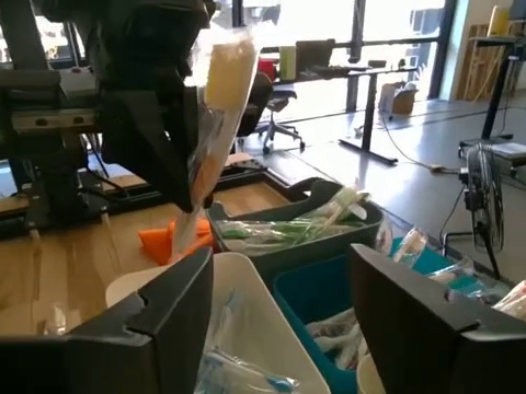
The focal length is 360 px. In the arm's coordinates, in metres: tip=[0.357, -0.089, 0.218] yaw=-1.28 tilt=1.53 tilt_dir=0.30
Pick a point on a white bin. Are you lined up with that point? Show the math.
White bin: at (269, 348)
Going straight down, the gripper lands: below the image
Gap right in the image ≈ -0.008 m
Gap up in the image ≈ 0.137 m
Image right, in the arm's axes = (cos(yaw), sin(yaw)) = (cos(-1.28), sin(-1.28)) = (0.287, -0.958)
Image up, in the arm's axes = (-sin(yaw), cos(yaw)) = (0.958, 0.287)
Move = gap right × image right + gap up × image up = -0.008 × (0.287, -0.958) + 0.137 × (0.958, 0.287) = (0.129, 0.047) m
Target = tip + move = (0.357, -0.089) + (0.129, 0.047) = (0.486, -0.042) m
Length of the move = √(0.129² + 0.047²) = 0.137 m
Lined up (within 0.02 m)? 0.137 ≥ 0.02, so no
